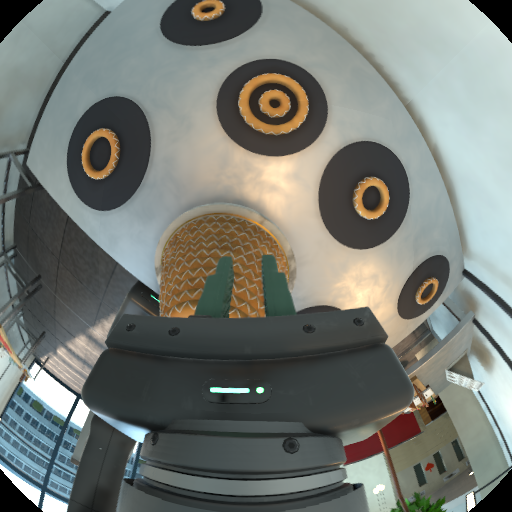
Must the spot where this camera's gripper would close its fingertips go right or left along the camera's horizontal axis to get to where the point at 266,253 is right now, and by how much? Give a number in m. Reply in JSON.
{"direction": "right", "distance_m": 0.022}

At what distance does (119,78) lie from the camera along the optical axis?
213 mm

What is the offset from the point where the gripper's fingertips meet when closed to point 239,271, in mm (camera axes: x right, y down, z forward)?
(-13, 10, 72)

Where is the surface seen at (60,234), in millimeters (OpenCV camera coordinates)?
(-1667, -183, 1124)

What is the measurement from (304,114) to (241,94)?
0.105 m

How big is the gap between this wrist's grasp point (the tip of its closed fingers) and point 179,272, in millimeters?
113

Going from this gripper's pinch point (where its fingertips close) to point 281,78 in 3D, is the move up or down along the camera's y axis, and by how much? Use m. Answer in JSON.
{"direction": "up", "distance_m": 0.292}

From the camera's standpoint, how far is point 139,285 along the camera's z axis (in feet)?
1.551

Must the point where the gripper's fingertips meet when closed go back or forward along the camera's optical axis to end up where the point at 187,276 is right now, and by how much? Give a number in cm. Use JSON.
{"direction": "forward", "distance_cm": 5.8}

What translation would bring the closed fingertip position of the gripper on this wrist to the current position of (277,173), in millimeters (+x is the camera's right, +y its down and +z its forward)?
(43, -148, 155)

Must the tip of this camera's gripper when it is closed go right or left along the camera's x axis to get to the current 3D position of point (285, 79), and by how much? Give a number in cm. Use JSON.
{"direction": "right", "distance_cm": 5.4}

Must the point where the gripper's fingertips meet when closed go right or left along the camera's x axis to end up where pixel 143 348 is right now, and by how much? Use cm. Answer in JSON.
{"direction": "left", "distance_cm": 3.4}

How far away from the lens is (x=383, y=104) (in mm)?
251

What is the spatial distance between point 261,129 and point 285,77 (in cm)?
10.5

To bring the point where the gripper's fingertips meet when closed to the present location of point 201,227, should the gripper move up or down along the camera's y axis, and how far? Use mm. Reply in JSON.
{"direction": "up", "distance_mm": 50}

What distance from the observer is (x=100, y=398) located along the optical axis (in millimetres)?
37

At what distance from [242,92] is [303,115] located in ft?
0.341

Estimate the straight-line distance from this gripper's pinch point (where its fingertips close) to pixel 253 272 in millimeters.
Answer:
84

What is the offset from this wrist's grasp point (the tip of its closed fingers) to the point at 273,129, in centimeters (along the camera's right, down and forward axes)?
(3.4, -20.7, 10.7)

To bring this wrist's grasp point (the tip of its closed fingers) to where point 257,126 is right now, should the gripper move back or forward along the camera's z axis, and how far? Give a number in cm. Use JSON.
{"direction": "forward", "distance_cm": 10.5}
